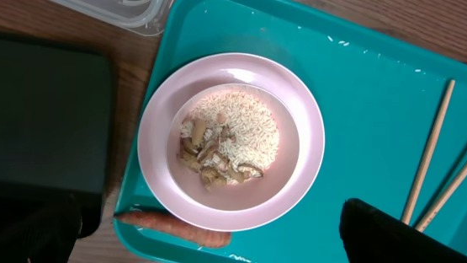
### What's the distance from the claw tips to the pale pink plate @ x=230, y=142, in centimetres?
17.3

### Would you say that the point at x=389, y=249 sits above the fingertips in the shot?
no

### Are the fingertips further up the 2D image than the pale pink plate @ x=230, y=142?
no

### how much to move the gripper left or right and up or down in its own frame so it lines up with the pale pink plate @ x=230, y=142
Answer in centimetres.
right by 2.0, then down by 7.1

